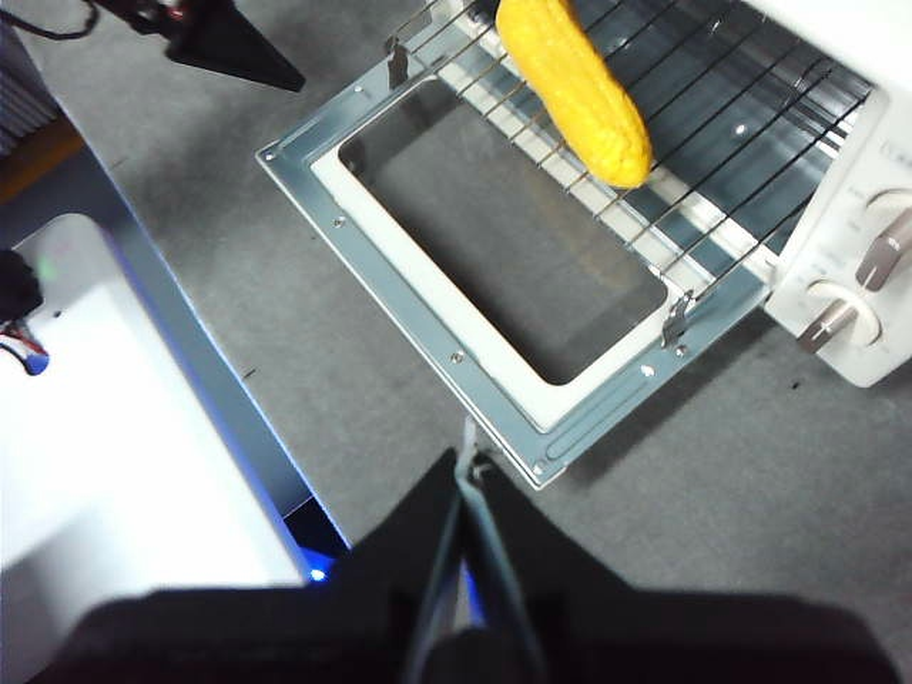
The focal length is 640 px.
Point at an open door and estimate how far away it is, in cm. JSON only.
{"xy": [428, 285], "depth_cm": 38.2}
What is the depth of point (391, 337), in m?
0.42
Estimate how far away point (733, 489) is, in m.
0.35
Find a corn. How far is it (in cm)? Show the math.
Pixel: (573, 89)
Edge pixels: (543, 103), (604, 62)
Size in the image = sqrt((604 - 543)**2 + (103 - 62)**2) = 73 px
True size ~ 3.6 cm
Depth = focal length * true size / size in the image = 640 * 3.6 / 73 = 31.6 cm
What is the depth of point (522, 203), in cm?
43.3
